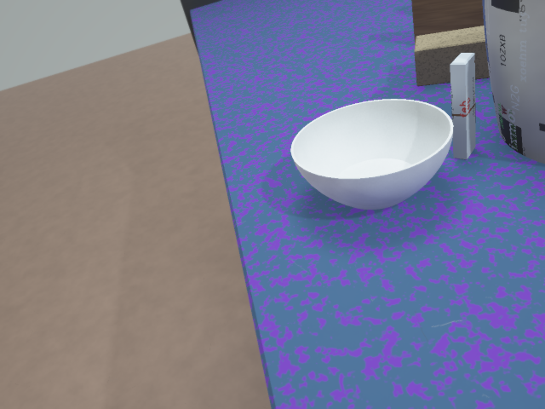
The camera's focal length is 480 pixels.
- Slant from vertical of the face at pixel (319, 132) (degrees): 17
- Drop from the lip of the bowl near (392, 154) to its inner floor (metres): 0.03
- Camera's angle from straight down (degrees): 57
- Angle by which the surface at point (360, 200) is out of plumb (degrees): 33
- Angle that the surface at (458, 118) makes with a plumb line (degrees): 0
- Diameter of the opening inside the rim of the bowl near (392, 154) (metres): 0.08
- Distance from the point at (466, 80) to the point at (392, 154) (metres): 0.06
